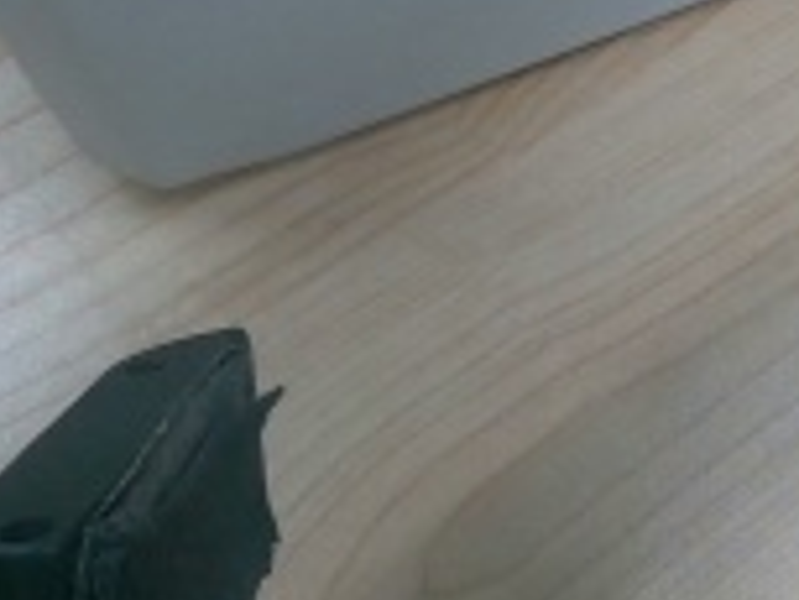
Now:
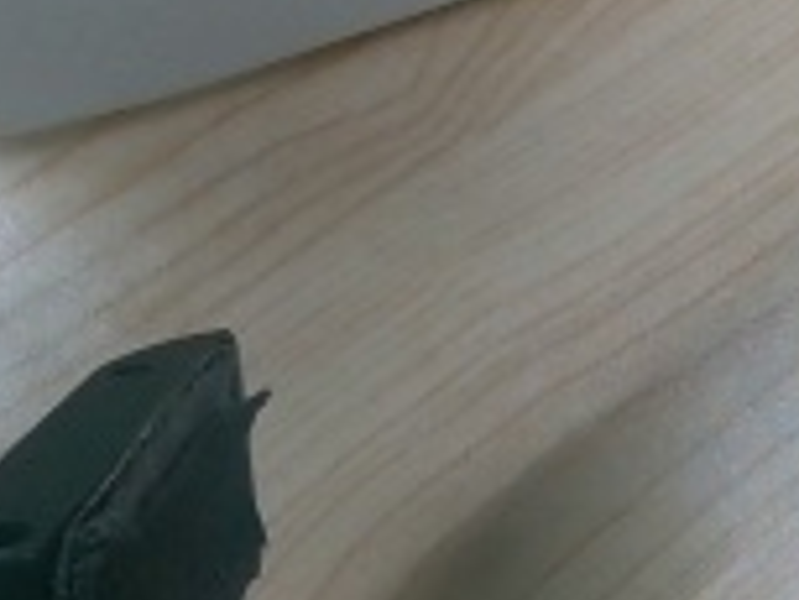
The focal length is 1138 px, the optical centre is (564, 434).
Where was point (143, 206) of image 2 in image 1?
[230, 204]
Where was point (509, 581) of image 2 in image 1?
[530, 529]
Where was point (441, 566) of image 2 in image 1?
[472, 513]
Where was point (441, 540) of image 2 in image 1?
[473, 491]
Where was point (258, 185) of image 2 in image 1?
[327, 190]
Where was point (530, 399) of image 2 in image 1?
[552, 374]
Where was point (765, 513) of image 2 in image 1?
[753, 479]
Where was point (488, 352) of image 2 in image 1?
[517, 334]
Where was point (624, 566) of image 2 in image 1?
[630, 519]
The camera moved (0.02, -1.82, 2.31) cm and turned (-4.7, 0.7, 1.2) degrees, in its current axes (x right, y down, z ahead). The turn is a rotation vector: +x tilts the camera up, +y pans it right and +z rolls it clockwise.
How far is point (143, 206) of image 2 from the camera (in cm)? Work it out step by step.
In image 1: (230, 204)
Lens distortion: small
Corrected for the turn = (230, 204) rotated by (4.7, -0.7, -1.2) degrees = (202, 111)
Disparity in y = 111 - 206 = -95 px
Pixels from centre = 111 - 434 = -323 px
Depth = (focal length * move down - pixels from centre * move ahead) / disparity = (1138 * (-1.82) - (-323) * 2.31) / (-95) = (-2071.16 - (-746.13)) / (-95) = -1325.03 / (-95) = 13.9 cm
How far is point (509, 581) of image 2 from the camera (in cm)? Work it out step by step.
In image 1: (530, 529)
Lens distortion: small
Corrected for the turn = (530, 529) rotated by (4.7, -0.7, -1.2) degrees = (517, 436)
Disparity in y = 436 - 581 = -145 px
Pixels from centre = 436 - 434 = 2 px
Depth = (focal length * move down - pixels from centre * move ahead) / disparity = (1138 * (-1.82) - 2 * 2.31) / (-145) = (-2071.16 - 4.62) / (-145) = -2075.78 / (-145) = 14.3 cm
